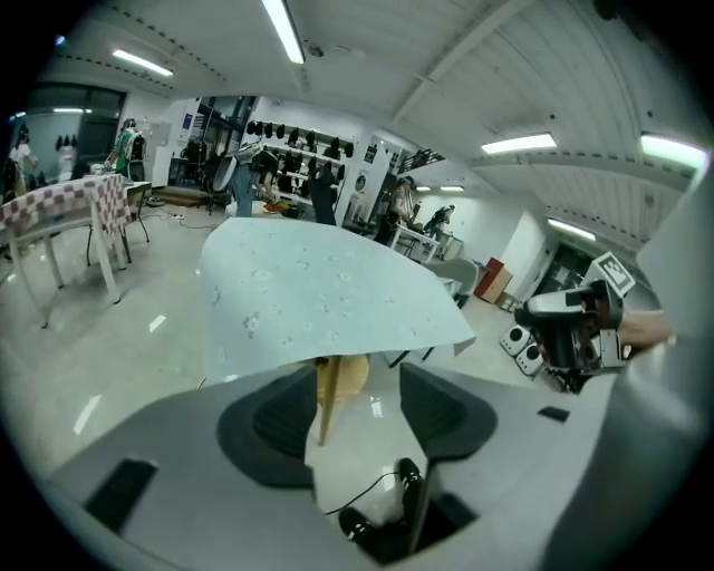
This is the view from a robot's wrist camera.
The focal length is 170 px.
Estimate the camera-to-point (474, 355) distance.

1.49 m

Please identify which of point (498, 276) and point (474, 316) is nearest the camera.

point (474, 316)

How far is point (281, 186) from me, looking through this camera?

2.68 m

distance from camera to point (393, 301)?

0.30 m

